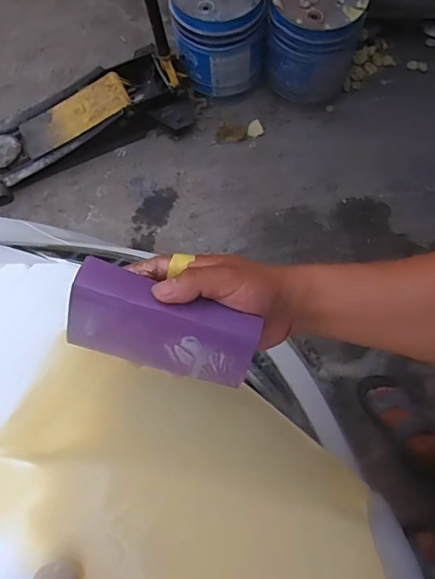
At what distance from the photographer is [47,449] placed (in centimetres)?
37.9

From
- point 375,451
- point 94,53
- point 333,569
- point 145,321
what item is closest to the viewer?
point 145,321

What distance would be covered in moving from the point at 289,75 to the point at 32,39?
34.56 inches

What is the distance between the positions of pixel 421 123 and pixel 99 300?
142.9 cm

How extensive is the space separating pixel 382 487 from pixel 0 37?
1.751 metres

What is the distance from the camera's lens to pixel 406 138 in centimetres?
141.4

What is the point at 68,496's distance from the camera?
369 millimetres

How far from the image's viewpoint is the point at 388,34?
1.431 meters

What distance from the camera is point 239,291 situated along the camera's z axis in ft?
1.087

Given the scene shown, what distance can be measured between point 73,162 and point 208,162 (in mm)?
412

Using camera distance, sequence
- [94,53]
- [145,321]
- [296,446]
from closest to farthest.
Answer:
[145,321] → [296,446] → [94,53]

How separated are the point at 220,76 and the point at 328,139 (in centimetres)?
38.7

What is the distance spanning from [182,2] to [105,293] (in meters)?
1.073

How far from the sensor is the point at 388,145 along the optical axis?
4.603ft

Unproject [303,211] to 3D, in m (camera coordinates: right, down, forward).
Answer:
(0.254, -0.233, 1.314)

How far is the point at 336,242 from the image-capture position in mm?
1309

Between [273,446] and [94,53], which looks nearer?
[273,446]

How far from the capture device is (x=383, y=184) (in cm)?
137.0

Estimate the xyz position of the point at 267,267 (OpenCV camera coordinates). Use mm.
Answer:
(39, -18, 355)

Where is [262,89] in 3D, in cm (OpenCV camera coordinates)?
(13.9, -61.6, 134.2)

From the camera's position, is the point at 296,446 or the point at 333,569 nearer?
the point at 333,569

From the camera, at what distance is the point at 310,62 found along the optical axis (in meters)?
1.199

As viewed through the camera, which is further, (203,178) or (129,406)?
(203,178)
